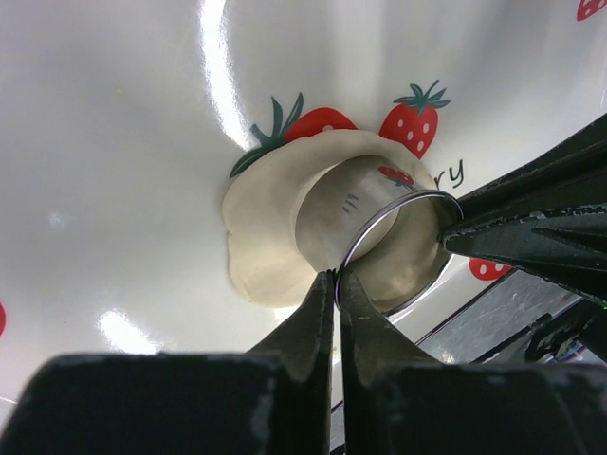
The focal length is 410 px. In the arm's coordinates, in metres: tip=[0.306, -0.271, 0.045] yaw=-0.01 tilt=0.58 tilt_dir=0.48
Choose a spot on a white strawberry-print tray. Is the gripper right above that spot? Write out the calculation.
White strawberry-print tray: pixel (114, 101)
Going straight down, the gripper lands at: (316, 255)
Offset right in the image: about -0.052 m
Offset up in the image: about 0.065 m
Image right, in the arm's axes = (cos(yaw), sin(yaw)) = (cos(-0.01), sin(-0.01)) = (1.000, -0.010)
Image up, in the arm's axes = (-sin(yaw), cos(yaw)) = (0.010, 1.000)
Move = offset right * image right + offset up * image up = -0.052 * (1.000, -0.010) + 0.065 * (0.010, 1.000) = (-0.051, 0.066) m
Goal = tip + move = (0.306, -0.271) + (-0.051, 0.066) = (0.255, -0.205) m
Length of the move = sqrt((-0.051)^2 + 0.066^2) = 0.083 m
Lined up (within 0.02 m)? 0.083 >= 0.02, so no
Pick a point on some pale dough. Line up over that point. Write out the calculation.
Pale dough: pixel (270, 270)
Going straight down, the gripper lands at: (316, 255)
Offset right in the image: about -0.014 m
Offset up in the image: about -0.014 m
Image right, in the arm's axes = (cos(yaw), sin(yaw)) = (cos(-0.01), sin(-0.01)) = (1.000, -0.010)
Image up, in the arm's axes = (-sin(yaw), cos(yaw)) = (0.010, 1.000)
Move = offset right * image right + offset up * image up = -0.014 * (1.000, -0.010) + (-0.014) * (0.010, 1.000) = (-0.014, -0.014) m
Goal = tip + move = (0.306, -0.271) + (-0.014, -0.014) = (0.292, -0.285) m
Length of the move = sqrt((-0.014)^2 + (-0.014)^2) = 0.01980 m
Already lined up (within 0.02 m)? 0.01980 < 0.02, so yes
